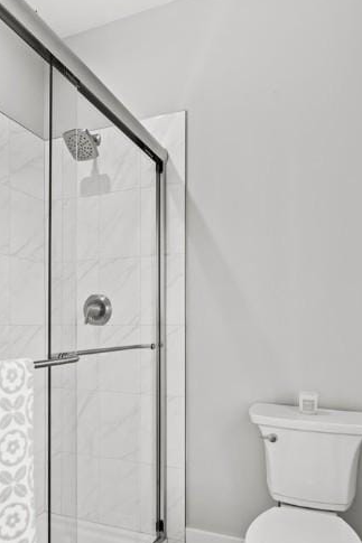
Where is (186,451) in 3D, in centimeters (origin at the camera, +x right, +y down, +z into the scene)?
(2, 81, 172)

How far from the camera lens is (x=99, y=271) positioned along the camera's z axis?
4.69 feet

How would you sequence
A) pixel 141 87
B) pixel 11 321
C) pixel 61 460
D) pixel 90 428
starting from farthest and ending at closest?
pixel 141 87 > pixel 11 321 > pixel 90 428 > pixel 61 460

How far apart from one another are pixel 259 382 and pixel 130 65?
1605mm

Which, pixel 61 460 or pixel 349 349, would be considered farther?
pixel 349 349

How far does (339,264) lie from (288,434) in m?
0.68

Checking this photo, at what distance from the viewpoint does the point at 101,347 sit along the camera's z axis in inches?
56.0

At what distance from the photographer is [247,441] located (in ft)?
5.32

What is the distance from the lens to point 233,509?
160 centimetres

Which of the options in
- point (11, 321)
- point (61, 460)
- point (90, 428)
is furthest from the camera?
point (11, 321)

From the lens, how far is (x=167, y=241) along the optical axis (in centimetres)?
187

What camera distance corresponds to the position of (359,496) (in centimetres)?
143

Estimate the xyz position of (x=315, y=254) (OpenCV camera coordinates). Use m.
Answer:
(0.54, -0.06, 1.62)

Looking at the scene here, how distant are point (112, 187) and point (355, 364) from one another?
1136 mm

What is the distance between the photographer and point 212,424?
1.69 m

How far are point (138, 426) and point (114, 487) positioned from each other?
257mm

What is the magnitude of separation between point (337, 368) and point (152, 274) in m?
0.86

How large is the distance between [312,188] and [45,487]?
4.68 ft

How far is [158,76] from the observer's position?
200 centimetres

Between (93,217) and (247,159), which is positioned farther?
(247,159)

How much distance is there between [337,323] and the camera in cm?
155

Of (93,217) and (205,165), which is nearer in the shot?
(93,217)

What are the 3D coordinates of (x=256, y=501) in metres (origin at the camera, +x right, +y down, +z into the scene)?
(0.32, 0.97, 1.57)
